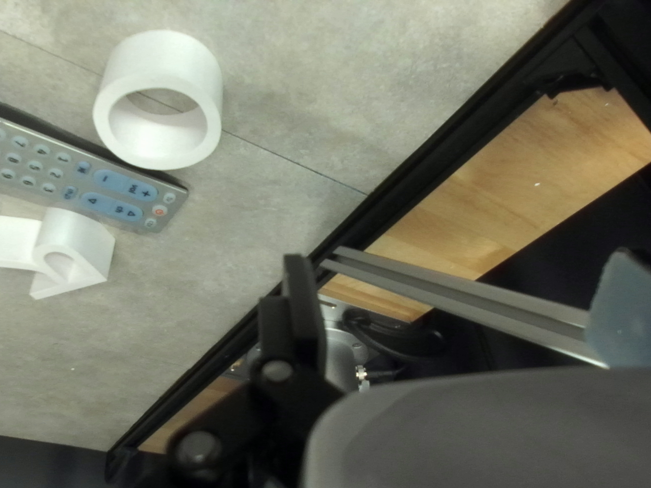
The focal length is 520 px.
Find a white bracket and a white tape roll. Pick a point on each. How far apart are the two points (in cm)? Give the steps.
White bracket: at (62, 245), depth: about 34.5 cm
White tape roll: at (158, 60), depth: about 25.3 cm
Offset in the image plane: about 12.0 cm
Depth offset = 34.5 - 25.3 = 9.2 cm
Total distance = sqrt(offset in the image plane^2 + depth offset^2) = sqrt(12.0^2 + 9.2^2) = 15.1 cm
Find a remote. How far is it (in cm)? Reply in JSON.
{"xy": [36, 162], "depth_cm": 30.7}
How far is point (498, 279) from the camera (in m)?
0.445
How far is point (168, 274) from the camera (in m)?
0.440
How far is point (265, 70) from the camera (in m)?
0.291
